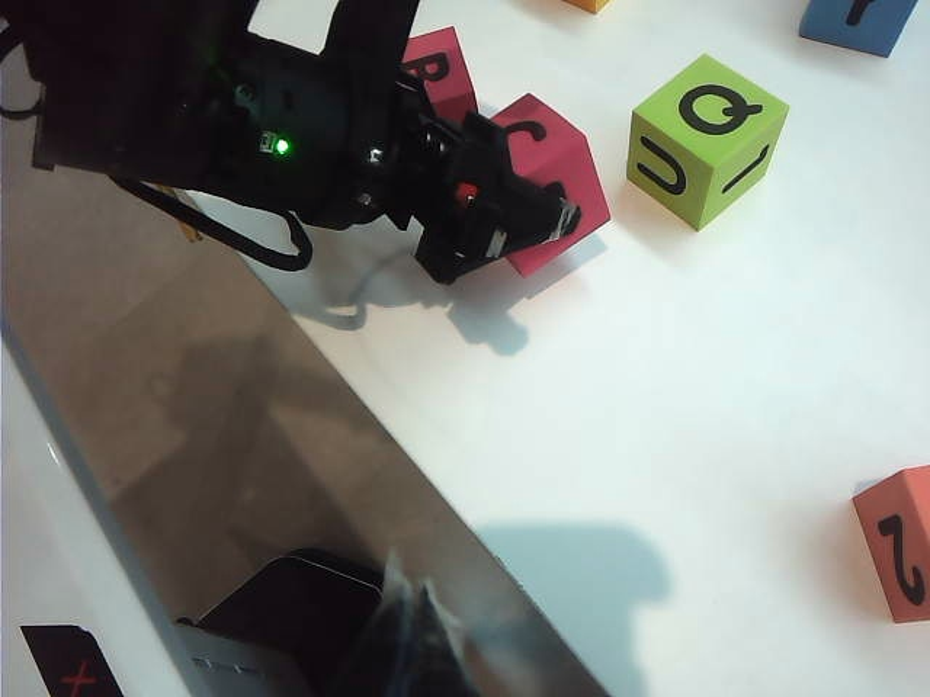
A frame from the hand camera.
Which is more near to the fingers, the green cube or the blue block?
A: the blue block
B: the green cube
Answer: B
